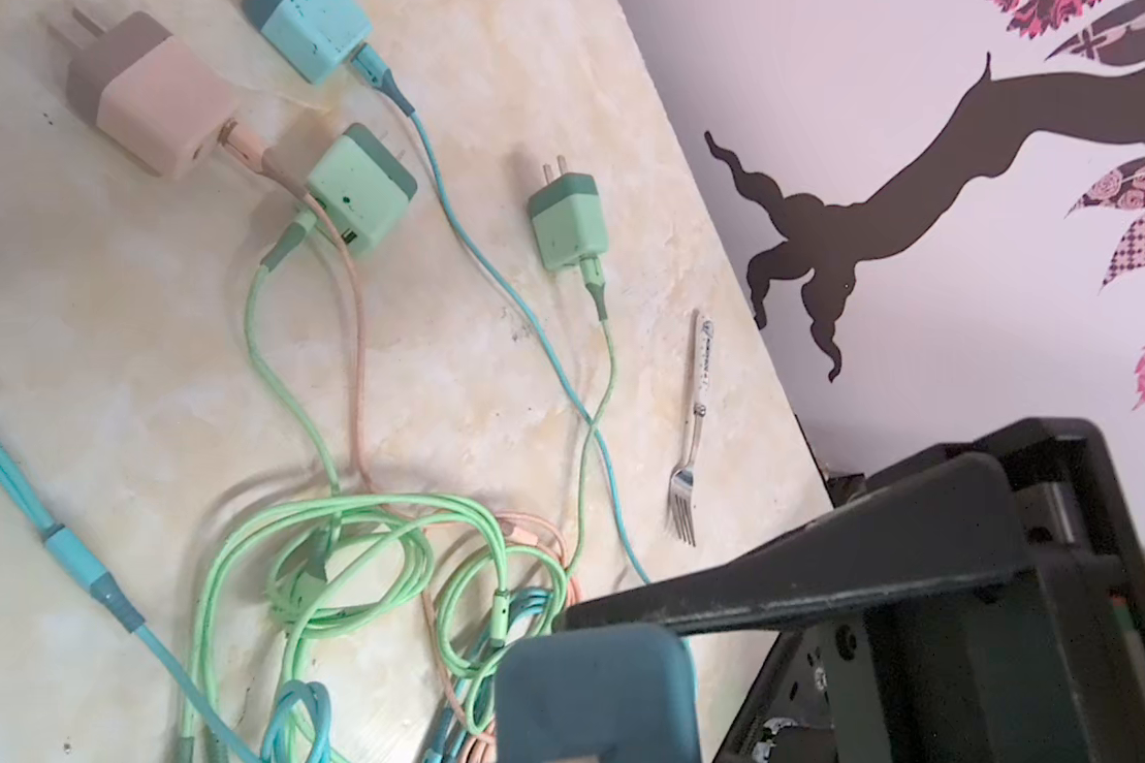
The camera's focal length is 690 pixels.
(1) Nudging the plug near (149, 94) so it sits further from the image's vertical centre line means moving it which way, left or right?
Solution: Left
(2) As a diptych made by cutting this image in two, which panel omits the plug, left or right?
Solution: Right
